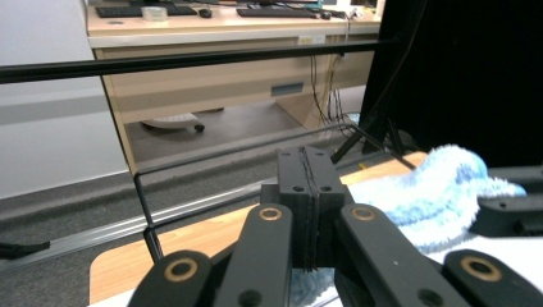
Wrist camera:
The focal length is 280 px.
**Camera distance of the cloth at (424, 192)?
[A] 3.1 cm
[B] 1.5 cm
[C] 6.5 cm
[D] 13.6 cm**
D

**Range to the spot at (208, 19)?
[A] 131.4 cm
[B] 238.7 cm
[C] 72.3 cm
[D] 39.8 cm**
A

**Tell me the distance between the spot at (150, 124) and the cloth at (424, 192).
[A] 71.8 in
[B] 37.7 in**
A

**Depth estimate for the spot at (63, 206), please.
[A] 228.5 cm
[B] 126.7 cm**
B

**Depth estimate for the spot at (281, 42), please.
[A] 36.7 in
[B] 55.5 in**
B

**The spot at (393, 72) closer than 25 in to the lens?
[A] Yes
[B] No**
B

